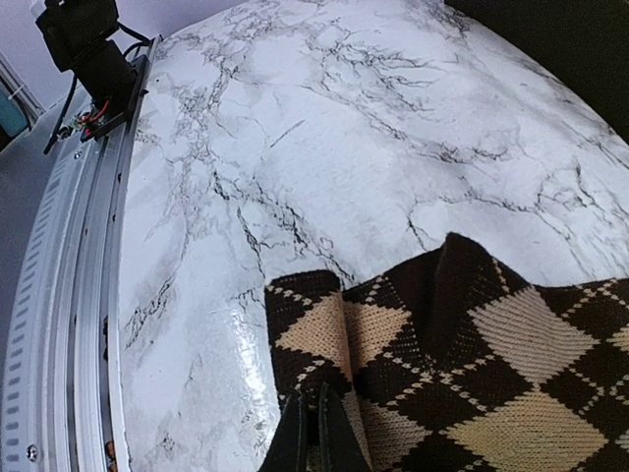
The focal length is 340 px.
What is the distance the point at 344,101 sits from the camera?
8.16 inches

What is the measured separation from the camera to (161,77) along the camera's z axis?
0.344 m

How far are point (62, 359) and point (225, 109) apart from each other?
0.208m

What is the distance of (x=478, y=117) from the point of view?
0.554 ft

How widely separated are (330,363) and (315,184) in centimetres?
10.1

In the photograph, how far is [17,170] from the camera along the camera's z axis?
364 mm

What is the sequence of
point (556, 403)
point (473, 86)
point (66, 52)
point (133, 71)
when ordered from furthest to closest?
point (133, 71), point (66, 52), point (473, 86), point (556, 403)

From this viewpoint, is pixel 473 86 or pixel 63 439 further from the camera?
pixel 473 86

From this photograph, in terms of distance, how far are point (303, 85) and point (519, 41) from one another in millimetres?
174

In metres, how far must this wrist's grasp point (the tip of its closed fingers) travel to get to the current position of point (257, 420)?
0.032

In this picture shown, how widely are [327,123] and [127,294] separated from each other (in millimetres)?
152

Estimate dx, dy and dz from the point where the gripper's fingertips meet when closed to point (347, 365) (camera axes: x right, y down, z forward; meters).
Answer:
(0.011, -0.013, 0.001)

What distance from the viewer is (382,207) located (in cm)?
15.2

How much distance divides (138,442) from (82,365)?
6.3 centimetres

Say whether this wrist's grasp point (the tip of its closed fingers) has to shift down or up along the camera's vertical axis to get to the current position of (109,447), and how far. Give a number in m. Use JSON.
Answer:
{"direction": "down", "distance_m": 0.048}

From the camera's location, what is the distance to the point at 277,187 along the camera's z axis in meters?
0.178

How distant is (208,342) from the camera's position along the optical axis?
0.446 ft

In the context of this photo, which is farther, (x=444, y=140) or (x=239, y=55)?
(x=239, y=55)

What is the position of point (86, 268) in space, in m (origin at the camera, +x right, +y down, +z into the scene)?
(-0.145, 0.023, 0.191)

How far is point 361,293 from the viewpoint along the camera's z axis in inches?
4.67

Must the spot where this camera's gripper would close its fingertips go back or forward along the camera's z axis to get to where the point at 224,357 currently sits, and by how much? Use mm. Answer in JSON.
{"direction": "forward", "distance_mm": 36}

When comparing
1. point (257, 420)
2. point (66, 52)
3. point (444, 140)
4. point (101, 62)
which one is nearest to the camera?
point (257, 420)

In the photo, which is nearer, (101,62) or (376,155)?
(376,155)

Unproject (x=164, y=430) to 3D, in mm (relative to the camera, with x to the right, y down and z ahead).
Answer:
(-59, 82, 117)

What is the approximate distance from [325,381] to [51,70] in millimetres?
701

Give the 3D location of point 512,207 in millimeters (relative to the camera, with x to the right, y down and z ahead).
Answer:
(92, -12, 132)

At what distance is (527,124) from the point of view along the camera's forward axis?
156 millimetres
